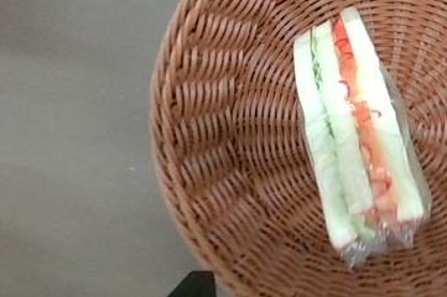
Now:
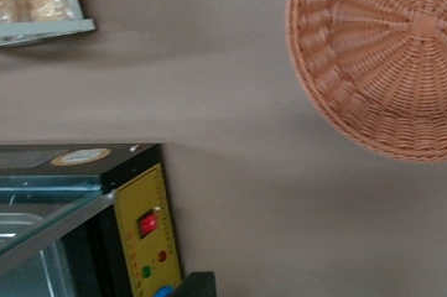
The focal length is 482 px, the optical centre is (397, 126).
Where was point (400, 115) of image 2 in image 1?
[310, 250]
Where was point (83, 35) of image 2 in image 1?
out of view
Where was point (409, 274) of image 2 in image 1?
out of view
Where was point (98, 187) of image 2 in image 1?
out of view
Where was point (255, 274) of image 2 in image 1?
out of view
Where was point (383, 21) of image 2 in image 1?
hidden
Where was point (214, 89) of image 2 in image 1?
[17, 116]
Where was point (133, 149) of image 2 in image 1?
out of view
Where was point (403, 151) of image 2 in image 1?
out of view
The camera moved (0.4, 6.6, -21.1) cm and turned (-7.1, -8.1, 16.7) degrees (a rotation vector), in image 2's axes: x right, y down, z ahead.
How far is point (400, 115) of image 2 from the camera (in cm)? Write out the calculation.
In image 1: (310, 250)
Lens distortion: small
With the camera's turn undone = (310, 250) rotated by (7.1, 8.1, -16.7) degrees = (409, 197)
Disparity in y = 197 − 115 = 82 px
Pixels from centre = 197 − 126 = 71 px
Depth = (focal length × move down − pixels from centre × move ahead) ÷ disparity = (482 × 6.6 − 71 × (-21.1)) ÷ 82 = (3181.2 − (-1498.1)) ÷ 82 = 4679.3 ÷ 82 = 57.1 cm
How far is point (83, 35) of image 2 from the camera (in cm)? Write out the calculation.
In image 1: out of view, so can't triangulate
Depth by eye ≈ 58.8 cm
